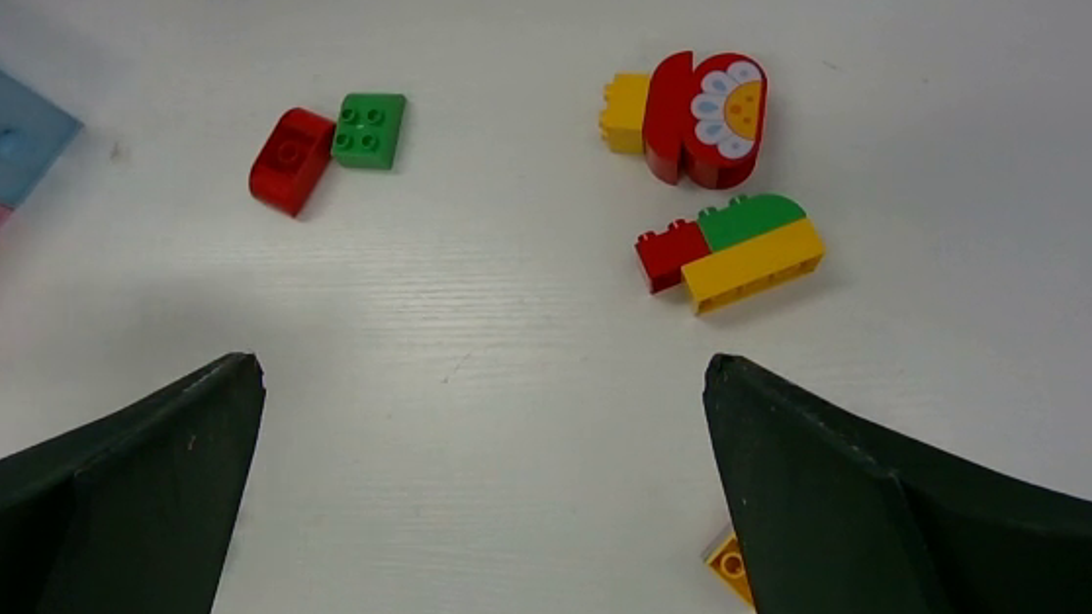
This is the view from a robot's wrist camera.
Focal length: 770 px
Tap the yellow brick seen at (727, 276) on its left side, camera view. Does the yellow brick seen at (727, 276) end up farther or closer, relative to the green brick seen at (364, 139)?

farther

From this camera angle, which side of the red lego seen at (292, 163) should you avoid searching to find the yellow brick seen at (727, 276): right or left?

left

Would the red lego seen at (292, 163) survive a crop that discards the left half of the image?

no

